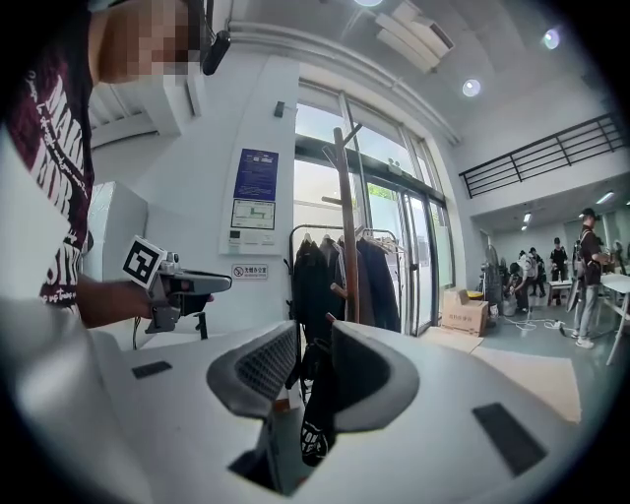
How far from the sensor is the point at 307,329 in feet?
3.008

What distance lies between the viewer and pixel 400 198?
81.67 inches

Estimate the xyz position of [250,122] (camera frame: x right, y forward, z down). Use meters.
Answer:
(-0.585, 1.036, -1.160)

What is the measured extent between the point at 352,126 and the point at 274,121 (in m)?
1.428

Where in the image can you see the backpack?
[318, 418]

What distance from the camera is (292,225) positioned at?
1.080m

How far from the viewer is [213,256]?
0.873 m

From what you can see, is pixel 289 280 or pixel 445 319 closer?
pixel 289 280

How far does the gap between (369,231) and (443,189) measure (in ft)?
10.829

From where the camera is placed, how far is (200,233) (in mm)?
851

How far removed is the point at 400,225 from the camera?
2.047 metres

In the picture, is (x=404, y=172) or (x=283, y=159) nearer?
(x=283, y=159)

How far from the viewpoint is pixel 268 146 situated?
3.512 ft

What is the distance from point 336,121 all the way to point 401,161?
1.478m

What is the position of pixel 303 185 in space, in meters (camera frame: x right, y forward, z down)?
(-0.126, 1.550, -0.712)

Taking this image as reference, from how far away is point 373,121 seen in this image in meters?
2.416

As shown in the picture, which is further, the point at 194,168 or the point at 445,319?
the point at 445,319

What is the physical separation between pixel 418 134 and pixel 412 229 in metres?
3.187
